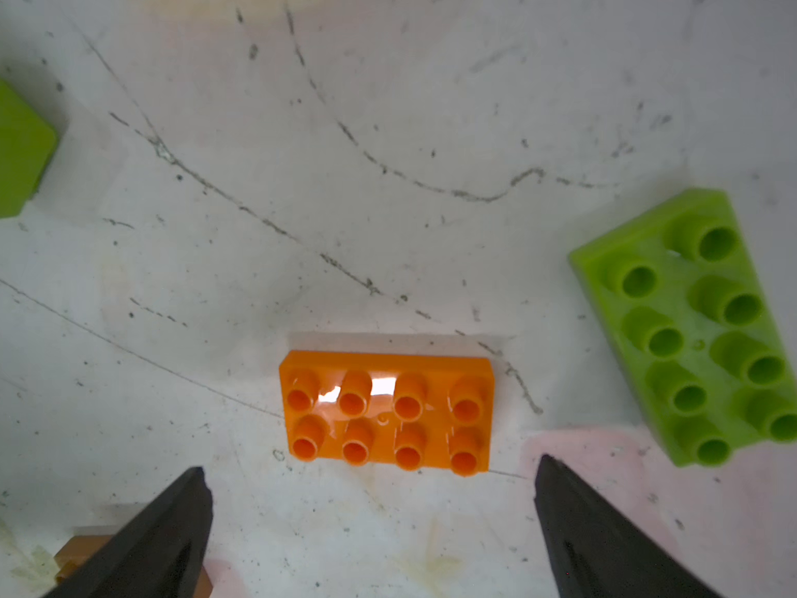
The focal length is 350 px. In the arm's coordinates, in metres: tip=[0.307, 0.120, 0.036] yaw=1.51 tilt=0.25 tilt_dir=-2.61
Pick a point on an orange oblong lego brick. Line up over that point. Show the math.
Orange oblong lego brick: at (404, 410)
Spot straight below the gripper: (379, 447)
Gap right in the picture ≈ 0.007 m
Gap up in the picture ≈ 0.015 m
Picture right, in the arm's axes = (cos(yaw), sin(yaw)) = (cos(1.51), sin(1.51)) = (0.061, 0.998)
Picture up, in the arm's axes = (-sin(yaw), cos(yaw)) = (-0.998, 0.061)
Move = gap right * picture right + gap up * picture up = 0.007 * (0.061, 0.998) + 0.015 * (-0.998, 0.061) = (-0.015, 0.008) m
New position = tip + move = (0.307, 0.120) + (-0.015, 0.008) = (0.292, 0.128) m
Distance to move = sqrt((-0.015)^2 + 0.008^2) = 0.017 m
Already lined up (within 0.02 m)? 0.017 < 0.02, so yes
